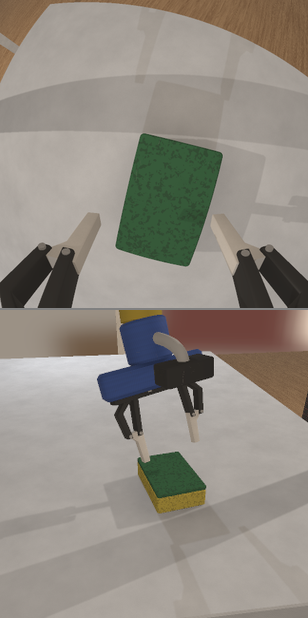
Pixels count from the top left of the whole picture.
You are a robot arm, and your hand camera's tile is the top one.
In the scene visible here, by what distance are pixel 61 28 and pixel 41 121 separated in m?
0.154

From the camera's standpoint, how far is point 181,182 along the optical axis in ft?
0.453

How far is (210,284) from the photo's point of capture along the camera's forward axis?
161 mm

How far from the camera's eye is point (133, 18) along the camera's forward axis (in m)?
0.183

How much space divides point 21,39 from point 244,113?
2.055 metres

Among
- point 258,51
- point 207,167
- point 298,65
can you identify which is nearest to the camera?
point 207,167

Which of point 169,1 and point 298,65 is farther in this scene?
point 169,1

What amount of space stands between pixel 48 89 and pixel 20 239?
22.7 centimetres

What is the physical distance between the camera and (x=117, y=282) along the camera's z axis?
0.174 metres

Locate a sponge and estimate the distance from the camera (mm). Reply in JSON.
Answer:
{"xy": [167, 199], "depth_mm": 139}

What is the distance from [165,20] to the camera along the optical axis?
0.584ft

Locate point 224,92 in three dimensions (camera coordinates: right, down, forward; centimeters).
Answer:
(7.5, -6.6, 16.7)

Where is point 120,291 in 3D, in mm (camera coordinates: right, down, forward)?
(-45, 177, 173)

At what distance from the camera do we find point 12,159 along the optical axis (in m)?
0.197

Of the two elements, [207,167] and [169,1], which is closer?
[207,167]

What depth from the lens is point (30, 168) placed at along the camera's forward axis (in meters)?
0.192

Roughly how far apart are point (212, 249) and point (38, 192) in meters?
0.223

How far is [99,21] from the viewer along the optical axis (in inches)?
7.44
